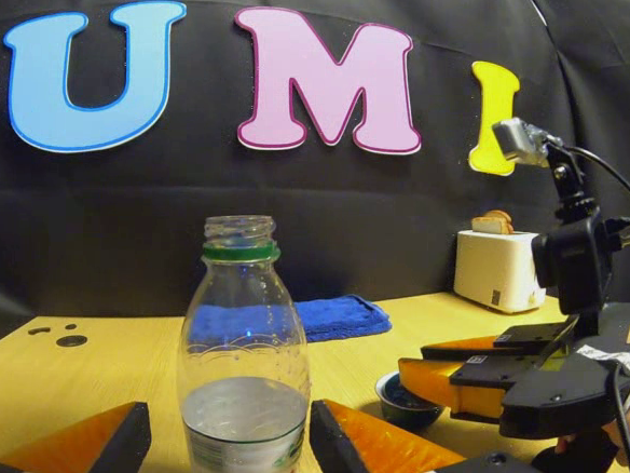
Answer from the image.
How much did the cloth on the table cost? Can't tell from the photo
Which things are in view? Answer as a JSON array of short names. ["plastic bottle", "blue towel", "toaster", "bread", "small dark bowl", "table", "letter U", "letter M", "letter I", "black backdrop", "robot grippers", "camera"]
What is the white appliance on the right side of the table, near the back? A toaster
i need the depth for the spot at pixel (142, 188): About 490 mm from the camera.
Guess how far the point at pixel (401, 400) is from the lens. Around 278 mm.
